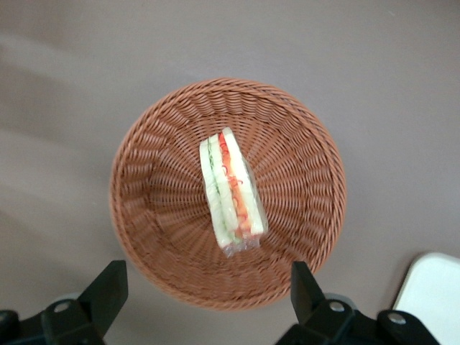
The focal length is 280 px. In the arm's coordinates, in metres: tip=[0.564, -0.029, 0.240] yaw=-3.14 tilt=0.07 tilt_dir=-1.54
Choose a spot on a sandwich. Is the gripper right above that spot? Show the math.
Sandwich: at (231, 192)
Where the gripper would land: (219, 216)
Error right in the picture: about 0.012 m
Error up in the picture: about 0.023 m
Picture right, in the arm's axes = (cos(yaw), sin(yaw)) = (cos(-3.14), sin(-3.14)) = (-1.000, -0.002)
Picture up, in the arm's axes = (-sin(yaw), cos(yaw)) = (0.002, -1.000)
Move = error right * picture right + error up * picture up = 0.012 * (-1.000, -0.002) + 0.023 * (0.002, -1.000) = (-0.012, -0.023) m
Target = tip + move = (0.564, -0.029) + (-0.012, -0.023) = (0.552, -0.052) m
Distance to move = sqrt((-0.012)^2 + (-0.023)^2) = 0.026 m
Lined up (within 0.02 m)? 0.026 >= 0.02, so no
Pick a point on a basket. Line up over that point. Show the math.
Basket: at (161, 143)
Where the gripper would land: (219, 216)
Error right in the picture: about -0.081 m
Error up in the picture: about 0.077 m
Picture right, in the arm's axes = (cos(yaw), sin(yaw)) = (cos(-3.14), sin(-3.14)) = (-1.000, -0.002)
Picture up, in the arm's axes = (-sin(yaw), cos(yaw)) = (0.002, -1.000)
Move = error right * picture right + error up * picture up = -0.081 * (-1.000, -0.002) + 0.077 * (0.002, -1.000) = (0.081, -0.077) m
Target = tip + move = (0.564, -0.029) + (0.081, -0.077) = (0.645, -0.106) m
Distance to move = sqrt(0.081^2 + (-0.077)^2) = 0.112 m
Lined up before the move (within 0.02 m)? 0.112 >= 0.02, so no
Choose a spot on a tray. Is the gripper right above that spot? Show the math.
Tray: at (435, 298)
Where the gripper would land: (219, 216)
Error right in the picture: about 0.317 m
Error up in the picture: about -0.159 m
Picture right, in the arm's axes = (cos(yaw), sin(yaw)) = (cos(-3.14), sin(-3.14)) = (-1.000, -0.002)
Picture up, in the arm's axes = (-sin(yaw), cos(yaw)) = (0.002, -1.000)
Move = error right * picture right + error up * picture up = 0.317 * (-1.000, -0.002) + (-0.159) * (0.002, -1.000) = (-0.317, 0.158) m
Target = tip + move = (0.564, -0.029) + (-0.317, 0.158) = (0.247, 0.129) m
Distance to move = sqrt((-0.317)^2 + 0.158^2) = 0.354 m
Lined up (within 0.02 m)? 0.354 >= 0.02, so no
